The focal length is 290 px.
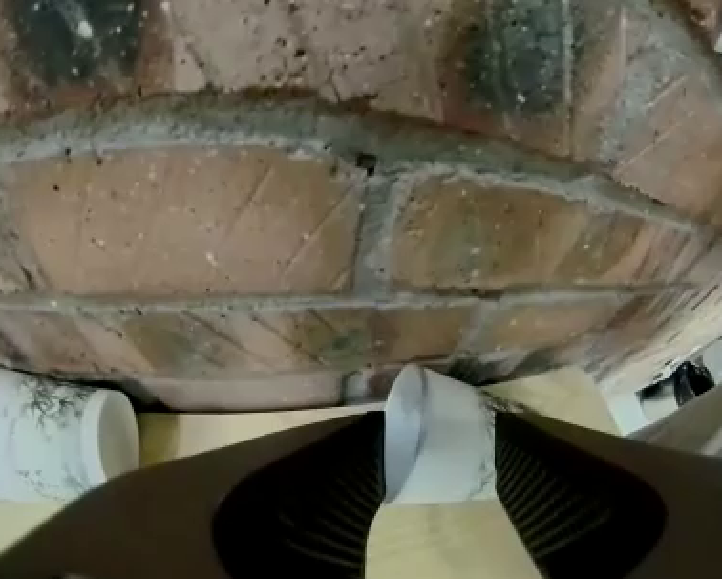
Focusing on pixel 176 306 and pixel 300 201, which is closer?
pixel 300 201

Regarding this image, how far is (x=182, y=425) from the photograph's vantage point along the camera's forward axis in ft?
0.494

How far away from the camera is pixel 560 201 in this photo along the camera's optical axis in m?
0.099

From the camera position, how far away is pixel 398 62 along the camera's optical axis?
59 mm

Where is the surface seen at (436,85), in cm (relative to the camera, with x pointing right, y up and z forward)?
(1.7, 5.4, 6.4)

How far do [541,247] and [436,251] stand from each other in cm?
5.7

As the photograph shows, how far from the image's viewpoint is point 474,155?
0.082 metres

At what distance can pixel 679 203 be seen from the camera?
100 millimetres

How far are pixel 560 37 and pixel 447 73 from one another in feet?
0.111

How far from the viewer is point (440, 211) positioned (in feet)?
0.329

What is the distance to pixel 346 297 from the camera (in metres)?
0.139

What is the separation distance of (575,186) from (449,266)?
0.216ft

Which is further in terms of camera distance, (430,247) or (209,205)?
(430,247)

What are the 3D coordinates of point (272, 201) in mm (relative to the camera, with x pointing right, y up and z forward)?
(-29, 28, 92)

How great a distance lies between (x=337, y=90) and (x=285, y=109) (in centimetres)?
1.4

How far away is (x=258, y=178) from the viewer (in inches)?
3.33

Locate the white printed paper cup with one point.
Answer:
(453, 436)

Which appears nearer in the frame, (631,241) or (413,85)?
(413,85)
